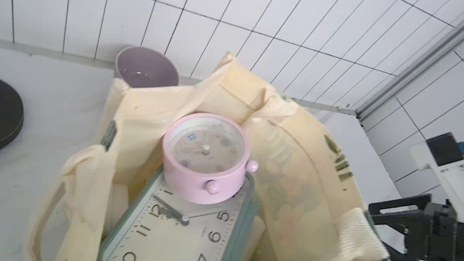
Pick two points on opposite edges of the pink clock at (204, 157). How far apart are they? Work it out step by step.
True size ≈ 8.5 cm
Opposite edges: (163, 173), (249, 141)
Size in the image = √((249 - 163)² + (173 - 141)²) = 92 px
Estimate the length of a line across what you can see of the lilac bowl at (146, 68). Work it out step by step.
True size ≈ 10.7 cm
Opposite edges: (115, 67), (174, 67)
Size in the image = 174 - 115 = 59 px
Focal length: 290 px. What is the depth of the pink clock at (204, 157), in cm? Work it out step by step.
Depth = focal length · true size / size in the image = 290 · 8.5 / 92 = 26.8 cm
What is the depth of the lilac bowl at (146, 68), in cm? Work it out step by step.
Depth = focal length · true size / size in the image = 290 · 10.7 / 59 = 52.6 cm
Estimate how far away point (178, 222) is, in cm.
25.3
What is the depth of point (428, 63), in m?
0.753
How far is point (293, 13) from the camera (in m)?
0.581
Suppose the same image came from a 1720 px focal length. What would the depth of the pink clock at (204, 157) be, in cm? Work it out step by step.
Depth = focal length · true size / size in the image = 1720 · 8.5 / 92 = 158.9 cm
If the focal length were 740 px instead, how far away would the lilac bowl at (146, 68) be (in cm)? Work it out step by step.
Depth = focal length · true size / size in the image = 740 · 10.7 / 59 = 134.2 cm
